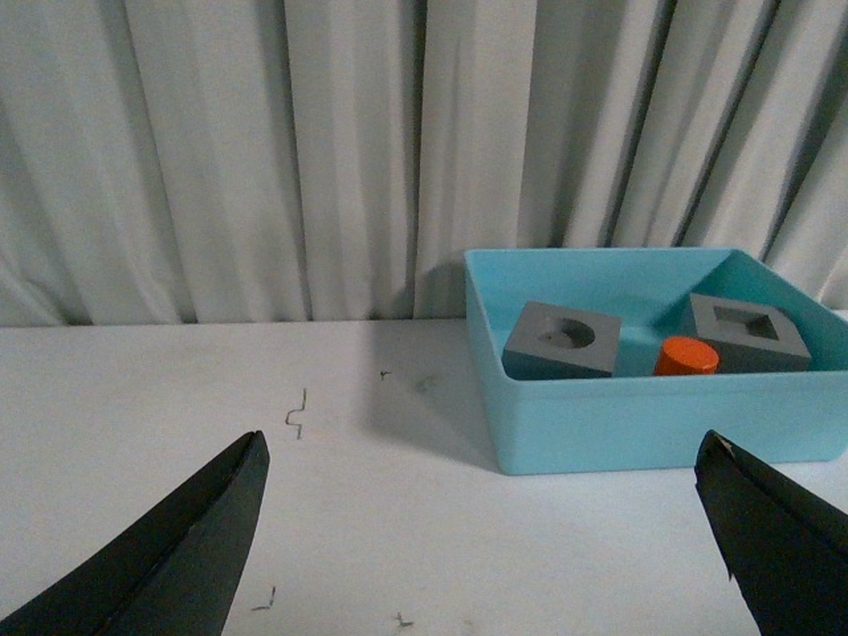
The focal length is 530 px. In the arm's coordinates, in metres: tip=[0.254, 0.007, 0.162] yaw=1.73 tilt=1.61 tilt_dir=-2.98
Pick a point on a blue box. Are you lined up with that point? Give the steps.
Blue box: pixel (636, 424)
Going straight down, the gripper lands: below the image
Offset right in the image ≈ 0.159 m
Offset up in the image ≈ 0.240 m
Image right, in the arm's axes = (cos(yaw), sin(yaw)) = (cos(1.73), sin(1.73)) = (-0.159, 0.987)
Image up, in the arm's axes = (-sin(yaw), cos(yaw)) = (-0.987, -0.159)
Move = offset right * image right + offset up * image up = 0.159 * (-0.159, 0.987) + 0.240 * (-0.987, -0.159) = (-0.262, 0.119) m
Goal = tip + move = (0.254, 0.007) + (-0.262, 0.119) = (-0.008, 0.126) m
Length of the move = sqrt((-0.262)^2 + 0.119^2) = 0.288 m
Lined up (within 0.02 m)? 0.288 >= 0.02, so no
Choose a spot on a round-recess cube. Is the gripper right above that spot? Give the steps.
Round-recess cube: pixel (563, 339)
Going straight down, the gripper lands: below the image
Offset right in the image ≈ 0.121 m
Offset up in the image ≈ 0.334 m
Image right, in the arm's axes = (cos(yaw), sin(yaw)) = (cos(1.73), sin(1.73)) = (-0.159, 0.987)
Image up, in the arm's axes = (-sin(yaw), cos(yaw)) = (-0.987, -0.159)
Move = offset right * image right + offset up * image up = 0.121 * (-0.159, 0.987) + 0.334 * (-0.987, -0.159) = (-0.349, 0.066) m
Goal = tip + move = (0.254, 0.007) + (-0.349, 0.066) = (-0.095, 0.073) m
Length of the move = sqrt((-0.349)^2 + 0.066^2) = 0.355 m
Lined up (within 0.02 m)? 0.355 >= 0.02, so no
